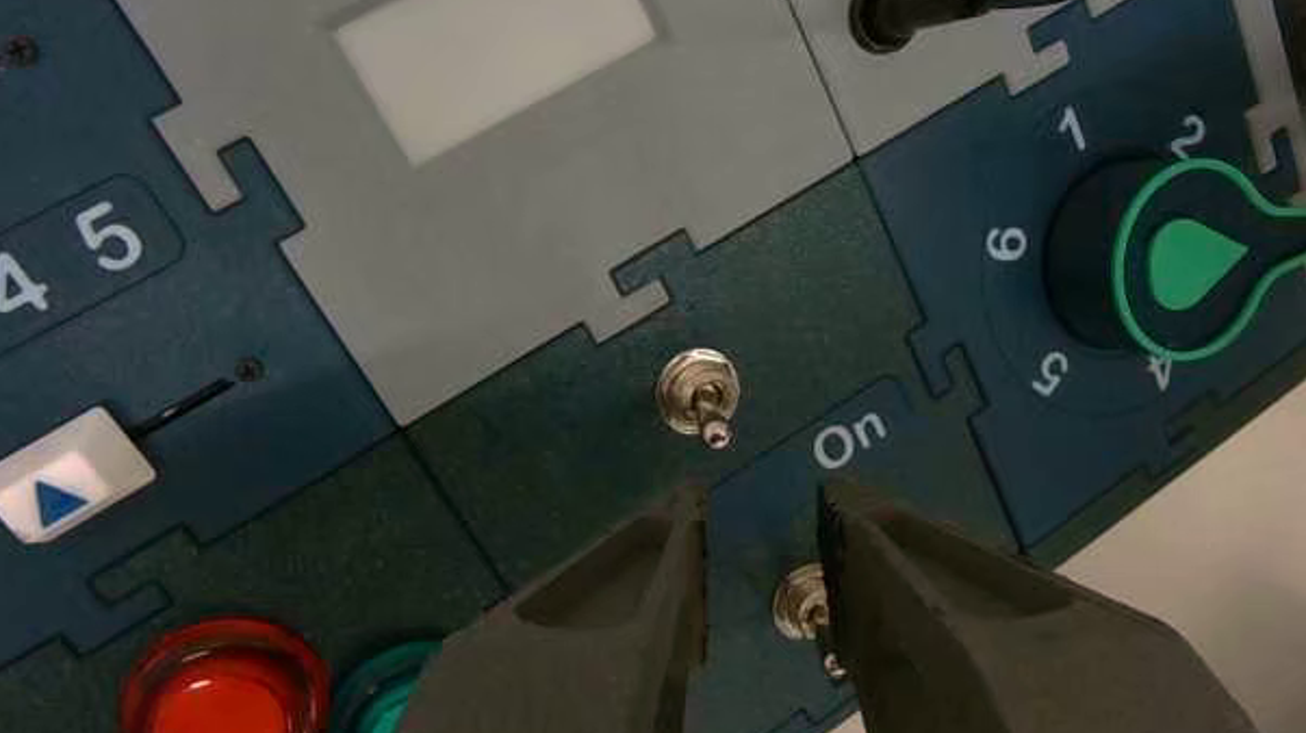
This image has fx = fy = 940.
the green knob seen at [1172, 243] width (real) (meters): 0.053
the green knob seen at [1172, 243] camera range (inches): 7.8
